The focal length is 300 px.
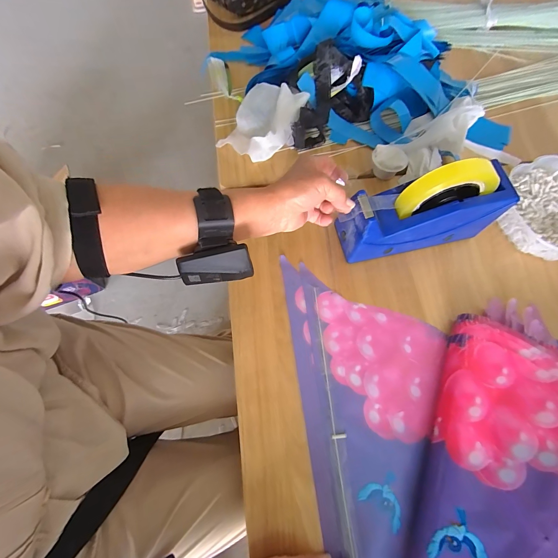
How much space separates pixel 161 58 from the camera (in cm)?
126.8

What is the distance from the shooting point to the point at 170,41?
1259 mm

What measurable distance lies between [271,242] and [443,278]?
255mm

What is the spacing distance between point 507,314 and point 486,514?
23.8 cm

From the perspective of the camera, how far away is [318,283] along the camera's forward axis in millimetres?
416

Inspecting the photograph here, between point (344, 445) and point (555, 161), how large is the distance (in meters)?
0.518

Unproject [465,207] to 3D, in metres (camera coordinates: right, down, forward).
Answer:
(0.222, -0.085, 0.351)

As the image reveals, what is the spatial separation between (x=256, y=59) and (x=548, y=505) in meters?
0.767

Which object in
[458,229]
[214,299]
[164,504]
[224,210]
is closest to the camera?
[224,210]

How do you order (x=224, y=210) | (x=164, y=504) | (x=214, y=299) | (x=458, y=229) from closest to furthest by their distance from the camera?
1. (x=224, y=210)
2. (x=164, y=504)
3. (x=458, y=229)
4. (x=214, y=299)

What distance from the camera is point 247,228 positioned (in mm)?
316

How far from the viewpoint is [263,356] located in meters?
0.381

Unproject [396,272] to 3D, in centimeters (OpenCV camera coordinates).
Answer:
(16.8, -0.9, 42.4)

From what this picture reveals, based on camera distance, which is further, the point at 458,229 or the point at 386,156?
the point at 386,156

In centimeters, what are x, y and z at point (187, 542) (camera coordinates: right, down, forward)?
(-10.1, 28.8, 32.3)

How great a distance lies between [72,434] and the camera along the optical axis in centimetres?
30.5

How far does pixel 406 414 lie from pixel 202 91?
4.457ft

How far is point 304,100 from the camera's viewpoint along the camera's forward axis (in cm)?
45.9

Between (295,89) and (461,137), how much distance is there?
0.872 ft

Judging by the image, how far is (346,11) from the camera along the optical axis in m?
0.520

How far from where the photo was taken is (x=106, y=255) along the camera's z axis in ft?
0.824

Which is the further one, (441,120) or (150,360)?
(441,120)

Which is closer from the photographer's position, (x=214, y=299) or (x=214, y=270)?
(x=214, y=270)
